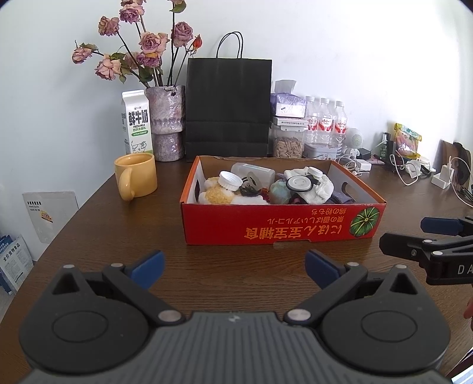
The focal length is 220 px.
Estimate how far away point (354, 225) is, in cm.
31.7
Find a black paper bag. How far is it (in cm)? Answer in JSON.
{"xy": [228, 109], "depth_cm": 61.8}
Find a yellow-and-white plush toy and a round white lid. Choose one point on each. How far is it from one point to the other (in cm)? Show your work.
Yellow-and-white plush toy: at (217, 195), depth ≈ 33.9 cm
Round white lid: at (299, 184), depth ≈ 36.9 cm
Gap across the image ≈ 13.8 cm
Depth gap = 36.9 − 33.9 = 3.0 cm
Total distance = √(gap across the image² + depth gap²) = √(13.8² + 3.0²) = 14.1 cm
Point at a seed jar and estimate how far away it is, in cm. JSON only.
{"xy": [288, 142], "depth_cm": 66.4}
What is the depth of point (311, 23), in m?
0.579
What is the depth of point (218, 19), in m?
0.565
